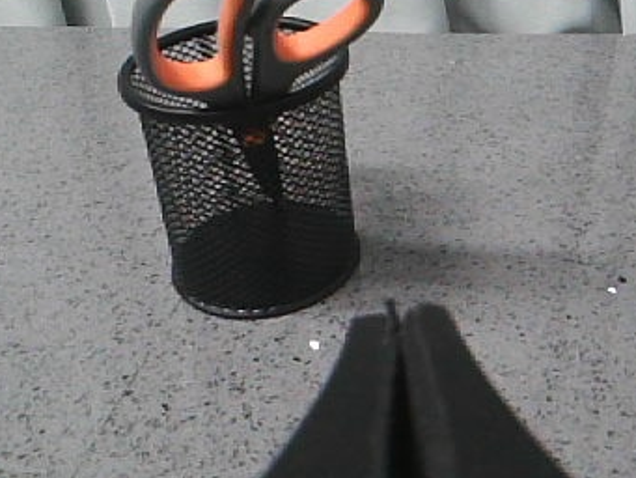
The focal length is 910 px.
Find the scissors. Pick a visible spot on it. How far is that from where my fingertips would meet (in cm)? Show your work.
Where the fingertips would meet: pixel (407, 379), depth ≈ 11.7 cm
Scissors: pixel (286, 49), depth ≈ 30.9 cm
Forward = object depth − fingertip depth = 30.9 − 11.7 = 19.2 cm
Right of the fingertips ≈ -4.0 cm
Down from the fingertips ≈ -6.0 cm
Total distance = √(forward² + right² + down²) = √(19.2² + (-4.0)² + (-6.0)²) = 20.5 cm
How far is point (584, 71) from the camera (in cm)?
55.2
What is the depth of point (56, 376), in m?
0.341
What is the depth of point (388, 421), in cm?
8.5
